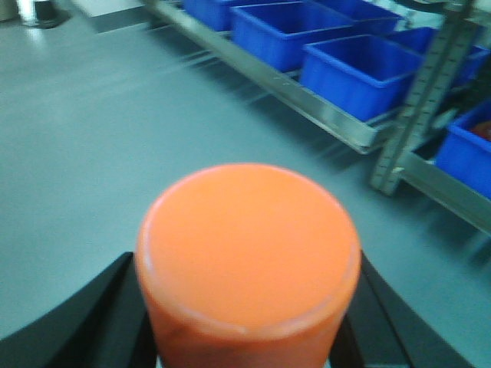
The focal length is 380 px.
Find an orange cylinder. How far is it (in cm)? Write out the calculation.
Location: (247, 245)
Endpoints: (135, 265), (360, 265)
Span in the image = 360 - 135 = 225 px
Real span ≈ 5.1 cm
Depth = focal length × real span / span in the image = 380 × 5.1 / 225 = 8.6 cm
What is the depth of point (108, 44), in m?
2.437
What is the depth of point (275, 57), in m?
1.573
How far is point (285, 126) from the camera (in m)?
1.889
